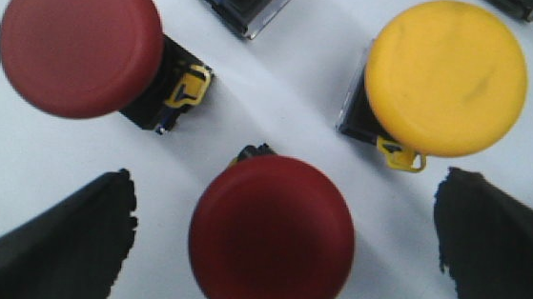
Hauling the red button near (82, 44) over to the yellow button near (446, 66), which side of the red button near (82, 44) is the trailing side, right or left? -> Left
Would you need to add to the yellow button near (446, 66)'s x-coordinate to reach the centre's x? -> No
